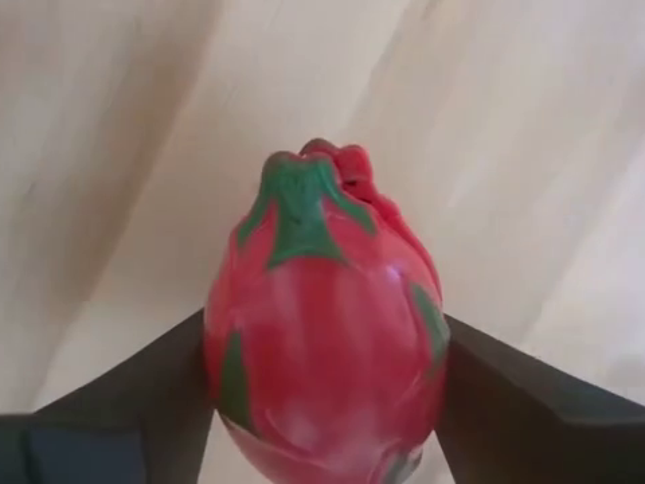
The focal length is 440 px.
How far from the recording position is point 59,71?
3.77 inches

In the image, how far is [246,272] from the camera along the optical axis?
0.075m

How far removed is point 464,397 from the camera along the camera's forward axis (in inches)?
3.26

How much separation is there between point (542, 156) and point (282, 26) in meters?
0.086

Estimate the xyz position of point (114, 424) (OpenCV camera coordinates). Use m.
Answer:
(-0.025, 0.022, 0.051)

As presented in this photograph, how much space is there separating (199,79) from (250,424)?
8.0 cm

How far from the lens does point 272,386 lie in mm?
72

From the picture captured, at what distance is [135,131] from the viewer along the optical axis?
0.340 ft

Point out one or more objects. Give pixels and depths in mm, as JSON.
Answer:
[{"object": "red dragon fruit", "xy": [324, 316], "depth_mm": 71}]

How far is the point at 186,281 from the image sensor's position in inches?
4.62

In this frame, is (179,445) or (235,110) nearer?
(179,445)

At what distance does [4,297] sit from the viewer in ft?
0.345

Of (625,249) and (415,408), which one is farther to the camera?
(625,249)

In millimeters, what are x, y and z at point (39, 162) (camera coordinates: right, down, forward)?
(-69, -19, 99)

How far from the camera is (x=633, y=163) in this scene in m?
0.148

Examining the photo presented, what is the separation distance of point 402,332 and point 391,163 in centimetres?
6.3

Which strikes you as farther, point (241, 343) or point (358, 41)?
point (358, 41)

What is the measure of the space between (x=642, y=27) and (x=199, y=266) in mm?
145
